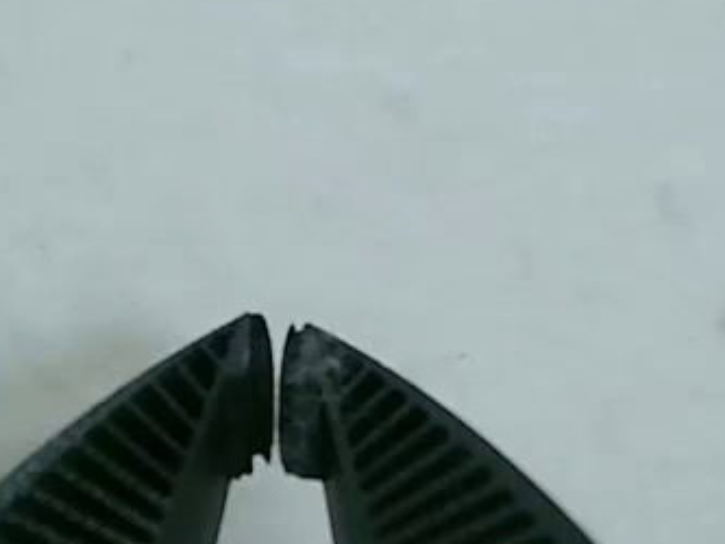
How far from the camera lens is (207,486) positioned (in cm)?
11.3

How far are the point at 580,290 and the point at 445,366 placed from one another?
1.12 inches

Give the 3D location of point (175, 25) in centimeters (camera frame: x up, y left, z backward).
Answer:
(3.9, 2.9, -15.2)

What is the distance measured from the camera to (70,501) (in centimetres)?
10.0

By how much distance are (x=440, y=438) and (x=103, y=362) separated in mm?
61

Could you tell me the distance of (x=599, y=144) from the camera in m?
0.175

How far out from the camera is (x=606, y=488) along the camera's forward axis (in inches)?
6.91

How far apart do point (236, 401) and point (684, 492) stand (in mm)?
96

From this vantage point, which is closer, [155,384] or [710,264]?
[155,384]

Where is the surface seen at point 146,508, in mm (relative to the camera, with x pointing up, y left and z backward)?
(-24, 22, -101)

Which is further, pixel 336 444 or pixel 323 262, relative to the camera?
pixel 323 262

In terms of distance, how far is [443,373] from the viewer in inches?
6.52

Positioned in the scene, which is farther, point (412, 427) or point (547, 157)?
point (547, 157)

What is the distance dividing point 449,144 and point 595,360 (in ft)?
0.150

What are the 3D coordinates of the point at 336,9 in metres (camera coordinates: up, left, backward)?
(0.043, 0.004, -0.160)

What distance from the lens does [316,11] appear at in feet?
0.522

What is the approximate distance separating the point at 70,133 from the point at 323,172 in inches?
1.58

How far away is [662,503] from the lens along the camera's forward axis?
17.9cm

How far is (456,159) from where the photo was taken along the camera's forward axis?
0.167 m

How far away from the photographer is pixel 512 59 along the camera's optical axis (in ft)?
0.558
